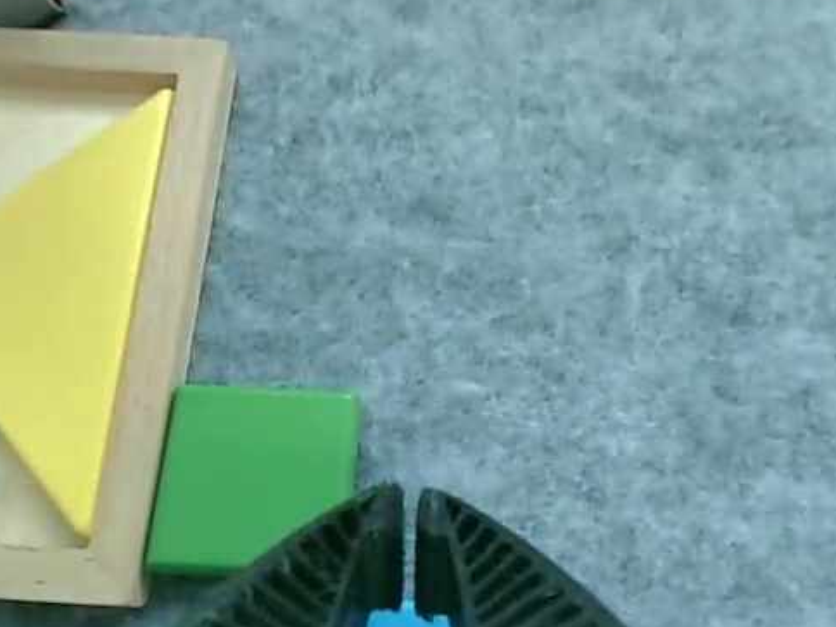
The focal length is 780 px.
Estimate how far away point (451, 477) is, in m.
0.153
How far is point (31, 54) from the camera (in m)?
0.172
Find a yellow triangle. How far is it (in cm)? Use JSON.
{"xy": [37, 310], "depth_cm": 15.3}
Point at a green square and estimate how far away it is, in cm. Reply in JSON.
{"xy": [253, 470], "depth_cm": 14.5}
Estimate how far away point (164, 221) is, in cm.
16.1
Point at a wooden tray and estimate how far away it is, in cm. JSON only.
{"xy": [202, 170], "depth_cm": 16.7}
